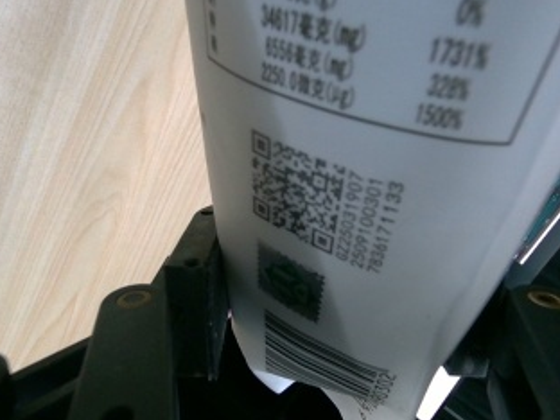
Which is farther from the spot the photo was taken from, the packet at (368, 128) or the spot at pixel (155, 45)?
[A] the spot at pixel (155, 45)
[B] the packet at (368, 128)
A
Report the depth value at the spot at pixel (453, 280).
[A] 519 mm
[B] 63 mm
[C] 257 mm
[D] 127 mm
B
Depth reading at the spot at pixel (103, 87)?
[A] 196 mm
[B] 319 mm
A
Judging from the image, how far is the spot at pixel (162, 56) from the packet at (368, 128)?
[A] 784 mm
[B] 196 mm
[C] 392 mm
B
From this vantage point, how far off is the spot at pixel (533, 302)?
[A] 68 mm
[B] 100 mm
A
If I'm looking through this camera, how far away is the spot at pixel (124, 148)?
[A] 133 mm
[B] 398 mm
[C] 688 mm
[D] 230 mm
D
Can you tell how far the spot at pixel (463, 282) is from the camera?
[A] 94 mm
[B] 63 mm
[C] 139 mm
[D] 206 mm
B
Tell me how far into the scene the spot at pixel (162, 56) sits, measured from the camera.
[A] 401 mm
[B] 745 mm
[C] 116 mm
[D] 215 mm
D
